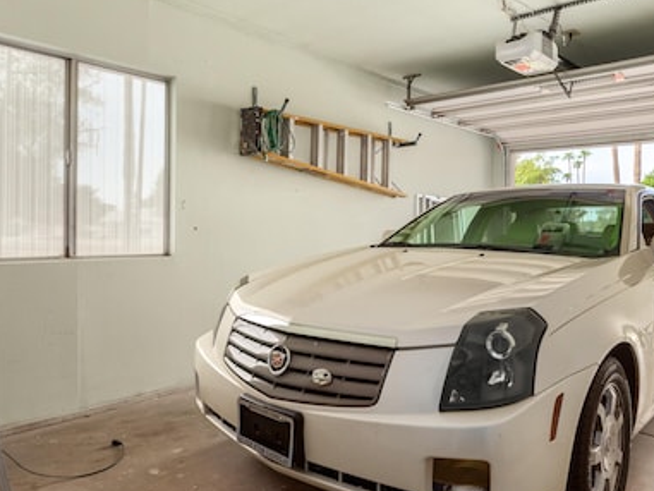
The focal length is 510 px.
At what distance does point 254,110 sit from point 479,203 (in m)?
1.98

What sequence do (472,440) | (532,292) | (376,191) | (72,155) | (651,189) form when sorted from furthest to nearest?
(376,191) → (72,155) → (651,189) → (532,292) → (472,440)

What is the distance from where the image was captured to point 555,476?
58.4 inches

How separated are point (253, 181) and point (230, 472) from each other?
7.79 ft

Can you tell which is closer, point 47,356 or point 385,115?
point 47,356

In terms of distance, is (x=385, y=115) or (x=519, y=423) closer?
(x=519, y=423)

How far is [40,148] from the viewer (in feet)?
10.7

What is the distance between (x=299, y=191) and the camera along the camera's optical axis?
15.0 ft

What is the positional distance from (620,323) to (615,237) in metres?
0.57

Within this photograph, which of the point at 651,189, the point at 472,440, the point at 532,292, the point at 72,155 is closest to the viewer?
the point at 472,440

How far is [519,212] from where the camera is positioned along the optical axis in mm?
2656

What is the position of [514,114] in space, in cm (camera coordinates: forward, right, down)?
(522, 202, -142)

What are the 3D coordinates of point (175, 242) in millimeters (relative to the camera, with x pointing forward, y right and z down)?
(3768, -1062, -27)

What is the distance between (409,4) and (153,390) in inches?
127

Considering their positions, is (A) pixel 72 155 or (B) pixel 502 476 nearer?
(B) pixel 502 476

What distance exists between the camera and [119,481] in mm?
2405

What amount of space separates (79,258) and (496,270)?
263 centimetres

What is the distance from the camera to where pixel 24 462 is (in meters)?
2.67

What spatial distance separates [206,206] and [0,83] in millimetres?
1436

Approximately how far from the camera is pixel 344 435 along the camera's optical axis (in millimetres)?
1528

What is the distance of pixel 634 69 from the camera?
11.7ft

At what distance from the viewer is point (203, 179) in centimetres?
390

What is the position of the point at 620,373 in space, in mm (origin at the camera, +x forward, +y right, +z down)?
(1806, 1092, 473)
